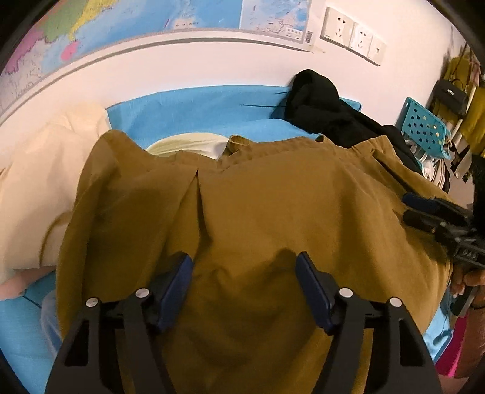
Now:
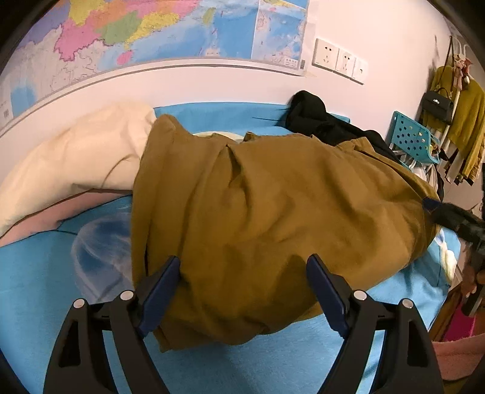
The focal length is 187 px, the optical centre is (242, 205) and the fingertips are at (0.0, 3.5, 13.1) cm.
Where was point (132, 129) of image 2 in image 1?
[69, 160]
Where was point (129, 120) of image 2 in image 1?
[65, 147]
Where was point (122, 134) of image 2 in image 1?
[52, 177]
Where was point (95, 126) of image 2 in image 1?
[29, 163]
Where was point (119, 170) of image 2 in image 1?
[54, 240]
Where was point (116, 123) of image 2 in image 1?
[50, 153]
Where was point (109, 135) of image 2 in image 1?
[39, 181]
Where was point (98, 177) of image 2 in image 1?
[31, 254]
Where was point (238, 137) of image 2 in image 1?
[219, 141]
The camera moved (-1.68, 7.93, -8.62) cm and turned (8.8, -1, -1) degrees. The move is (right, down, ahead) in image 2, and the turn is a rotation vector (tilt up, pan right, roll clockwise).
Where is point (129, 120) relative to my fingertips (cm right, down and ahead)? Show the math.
Same point in image 1: (65, 147)
Lens distortion: significant, but it mostly cancels in the depth
Corrected for the turn = (65, 147) rotated by (-8.8, 1, 1) degrees = (78, 175)
Parallax in y = 175 - 120 = 55 px
Pixels from centre = 175 - 205 = -30 px
Depth = (focal length * move down - pixels from centre * move ahead) / parallax = (187 * 7.93 - (-30) * (-8.62)) / 55 = (1482.91 - 258.6) / 55 = 1224.31 / 55 = 22.3 cm
Right of the camera ≈ -17.1 cm
Down from the camera ≈ -12.9 cm
From the fingertips = (right, down, depth) - fingertips = (-17.1, -12.9, 22.3) - (0.0, 3.5, 13.1) = (-17.1, -16.4, 9.2) cm
Between the fingers? no
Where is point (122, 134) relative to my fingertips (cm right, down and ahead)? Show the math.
Same point in image 1: (52, 177)
Lens distortion: too large to triangulate
Depth ≈ 19.3 cm
Right of the camera ≈ -15.6 cm
Down from the camera ≈ -9.2 cm
From the fingertips = (right, down, depth) - fingertips = (-15.6, -9.2, 19.3) - (0.0, 3.5, 13.1) = (-15.6, -12.7, 6.2) cm
Between the fingers? no
